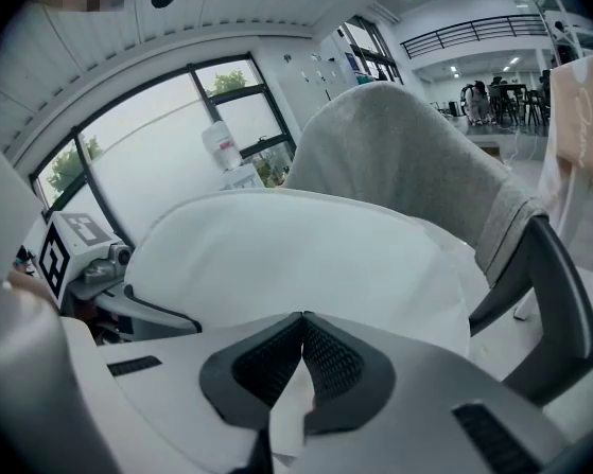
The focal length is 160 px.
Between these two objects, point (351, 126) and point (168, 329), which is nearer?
point (168, 329)

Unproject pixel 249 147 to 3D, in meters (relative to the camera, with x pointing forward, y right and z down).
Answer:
(2.011, -0.656, -1.226)

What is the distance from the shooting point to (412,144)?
7.76 inches

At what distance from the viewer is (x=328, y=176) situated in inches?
14.11

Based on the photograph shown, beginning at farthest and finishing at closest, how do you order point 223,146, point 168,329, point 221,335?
point 223,146
point 168,329
point 221,335

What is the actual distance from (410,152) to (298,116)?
7.339 feet

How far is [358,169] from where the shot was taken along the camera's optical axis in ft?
1.01

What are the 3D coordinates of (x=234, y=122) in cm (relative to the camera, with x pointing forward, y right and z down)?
(182.6, -84.9, -153.9)

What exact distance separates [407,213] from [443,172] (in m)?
0.11

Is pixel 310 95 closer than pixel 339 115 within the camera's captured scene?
No

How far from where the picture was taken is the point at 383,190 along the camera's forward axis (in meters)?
0.29

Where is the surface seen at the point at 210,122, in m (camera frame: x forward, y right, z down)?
(1.667, -1.120, -1.457)

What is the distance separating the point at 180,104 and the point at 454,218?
266.5cm

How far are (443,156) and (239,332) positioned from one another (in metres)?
0.29

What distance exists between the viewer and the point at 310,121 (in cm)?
32.9

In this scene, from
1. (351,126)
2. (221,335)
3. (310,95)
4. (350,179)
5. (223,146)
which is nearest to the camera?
(221,335)

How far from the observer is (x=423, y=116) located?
0.16 m

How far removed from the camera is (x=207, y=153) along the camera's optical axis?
1.75 meters

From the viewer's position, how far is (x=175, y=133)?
4.893ft

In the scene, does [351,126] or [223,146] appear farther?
[223,146]

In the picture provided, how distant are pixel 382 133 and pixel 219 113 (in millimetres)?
2330

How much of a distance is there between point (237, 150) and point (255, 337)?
68.66 inches

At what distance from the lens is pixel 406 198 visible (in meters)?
0.25
